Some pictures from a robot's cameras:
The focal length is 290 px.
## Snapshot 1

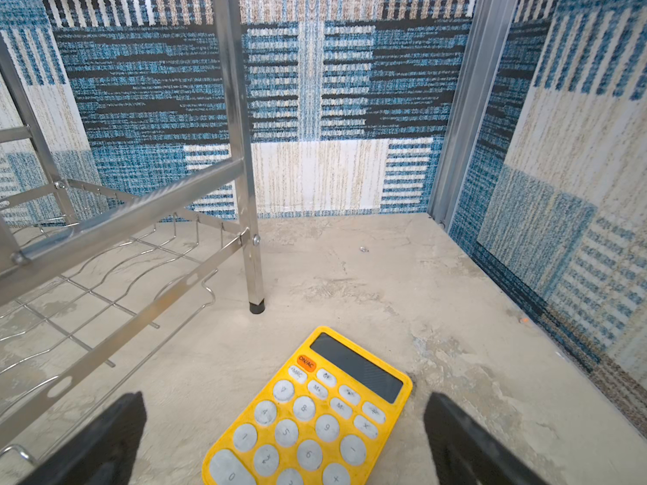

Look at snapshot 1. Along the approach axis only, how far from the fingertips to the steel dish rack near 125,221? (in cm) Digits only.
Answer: 7.6
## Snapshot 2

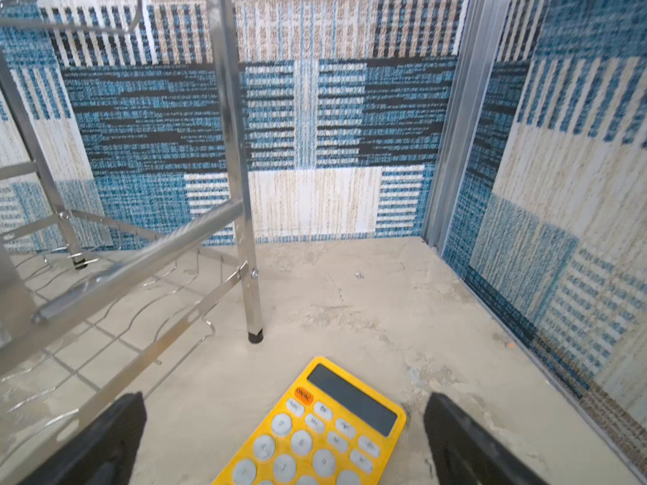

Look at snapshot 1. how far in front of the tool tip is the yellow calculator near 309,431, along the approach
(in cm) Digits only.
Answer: 6.1
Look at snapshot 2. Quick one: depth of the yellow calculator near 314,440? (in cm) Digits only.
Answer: 21.4
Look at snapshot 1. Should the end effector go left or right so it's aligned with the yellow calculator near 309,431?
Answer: right
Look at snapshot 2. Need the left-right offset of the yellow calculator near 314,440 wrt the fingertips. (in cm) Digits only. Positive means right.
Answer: 2.4
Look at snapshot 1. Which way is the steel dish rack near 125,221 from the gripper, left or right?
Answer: left
